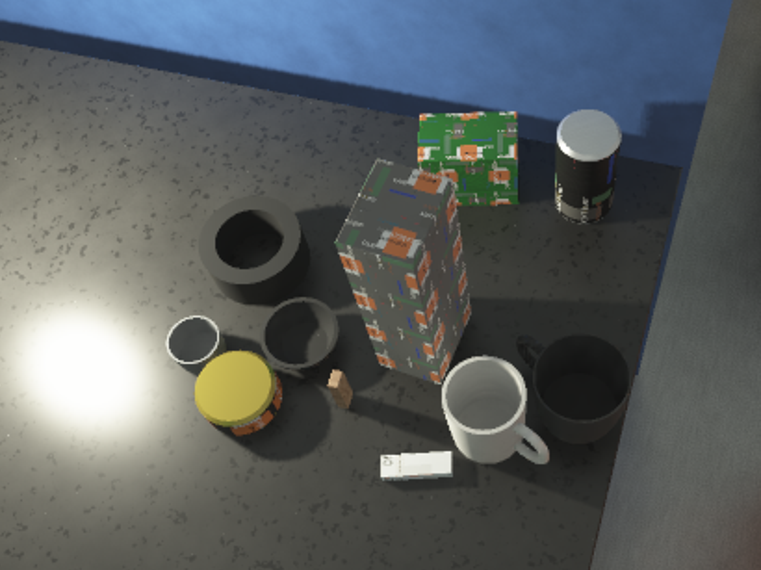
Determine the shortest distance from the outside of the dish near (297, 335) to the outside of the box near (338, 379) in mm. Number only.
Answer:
30
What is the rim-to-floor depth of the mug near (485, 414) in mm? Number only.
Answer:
90
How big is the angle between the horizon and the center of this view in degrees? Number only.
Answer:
59
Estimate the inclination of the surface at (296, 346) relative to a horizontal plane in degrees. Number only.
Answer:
0
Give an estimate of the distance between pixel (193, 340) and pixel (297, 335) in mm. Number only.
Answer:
115
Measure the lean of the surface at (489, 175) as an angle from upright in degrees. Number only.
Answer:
0
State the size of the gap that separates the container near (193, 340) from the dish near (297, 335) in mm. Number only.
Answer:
42
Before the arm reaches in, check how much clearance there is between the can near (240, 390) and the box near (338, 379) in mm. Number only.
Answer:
61
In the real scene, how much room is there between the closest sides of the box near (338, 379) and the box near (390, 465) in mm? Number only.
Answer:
68
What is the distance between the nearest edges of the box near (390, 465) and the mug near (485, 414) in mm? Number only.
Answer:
8
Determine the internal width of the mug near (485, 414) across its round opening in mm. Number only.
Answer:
71
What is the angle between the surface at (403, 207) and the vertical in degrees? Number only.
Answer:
90
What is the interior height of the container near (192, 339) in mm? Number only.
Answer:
30
